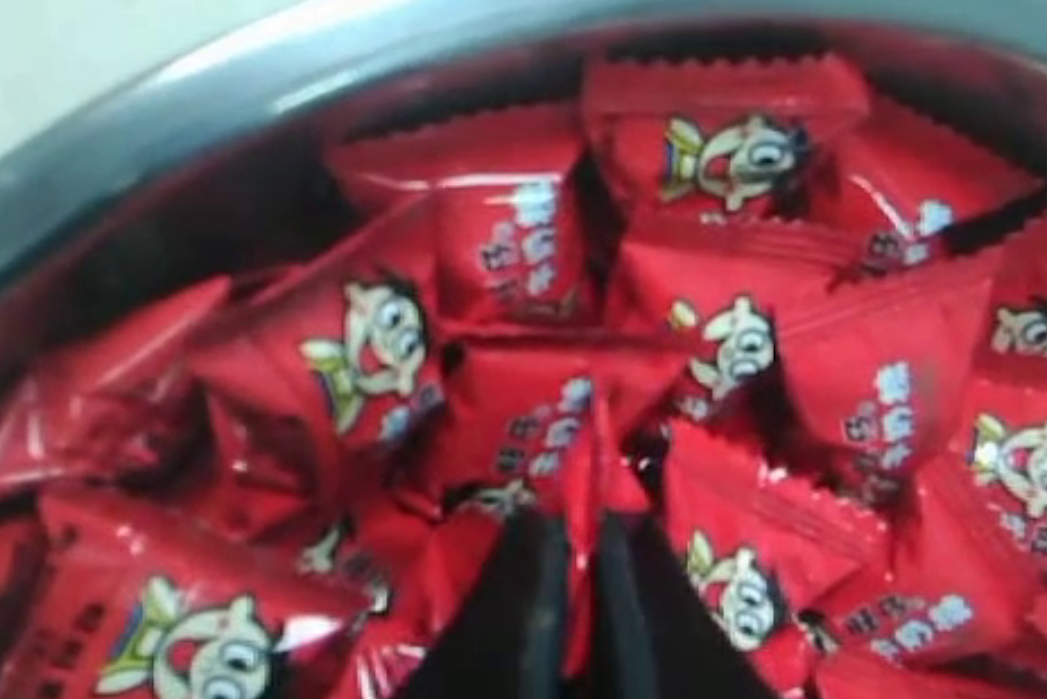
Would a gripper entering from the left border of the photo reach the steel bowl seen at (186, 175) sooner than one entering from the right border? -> yes
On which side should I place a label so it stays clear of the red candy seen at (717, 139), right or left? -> left
